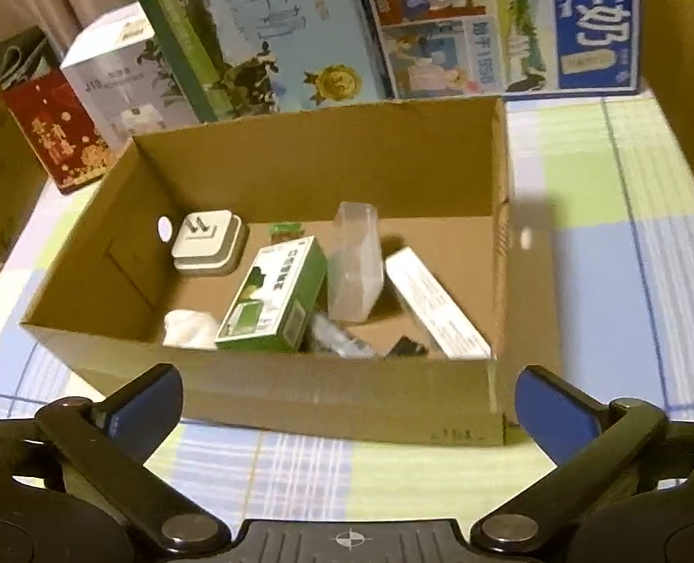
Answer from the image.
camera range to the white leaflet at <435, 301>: 15 inches
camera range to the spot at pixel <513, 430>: 14 inches
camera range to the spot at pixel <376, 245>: 16 inches
